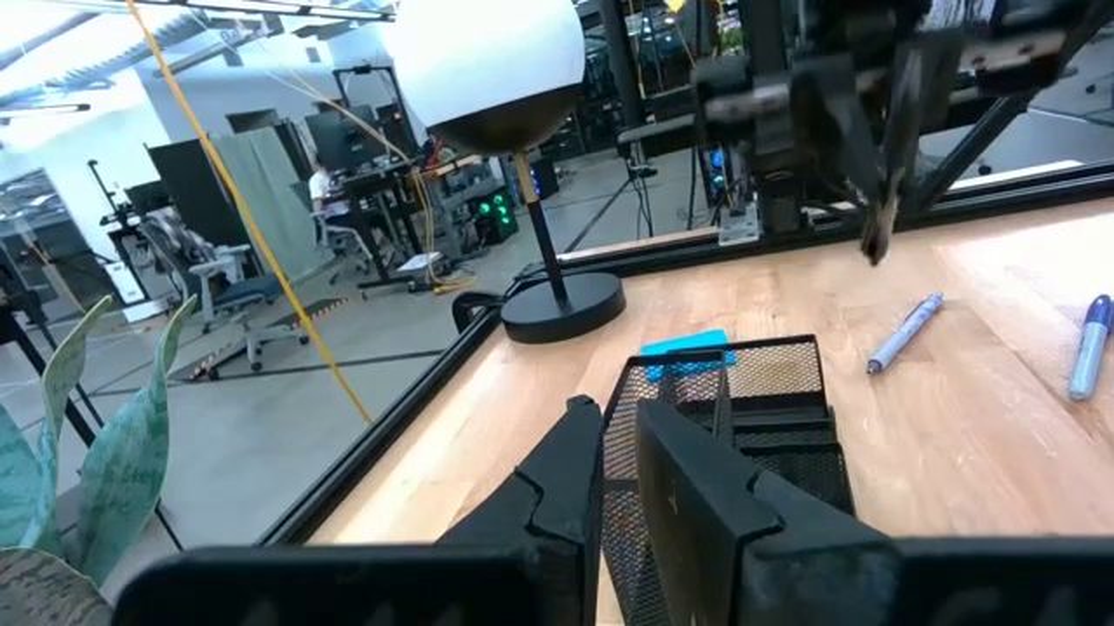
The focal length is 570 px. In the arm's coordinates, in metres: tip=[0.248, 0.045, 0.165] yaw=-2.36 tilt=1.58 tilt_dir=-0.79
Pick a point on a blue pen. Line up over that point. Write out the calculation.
Blue pen: pixel (1085, 381)
Going straight down, the gripper lands: below the image
Offset right in the image ≈ 0.271 m
Offset up in the image ≈ 0.209 m
Image right, in the arm's axes = (cos(yaw), sin(yaw)) = (cos(-2.36), sin(-2.36)) = (-0.710, -0.704)
Image up, in the arm's axes = (-sin(yaw), cos(yaw)) = (0.704, -0.710)
Move = offset right * image right + offset up * image up = 0.271 * (-0.710, -0.704) + 0.209 * (0.704, -0.710) = (-0.045, -0.339) m
Target = tip + move = (0.248, 0.045) + (-0.045, -0.339) = (0.203, -0.294) m
Distance to move = sqrt((-0.045)^2 + (-0.339)^2) = 0.342 m
Lined up before the move (within 0.02 m)? 0.342 >= 0.02, so no
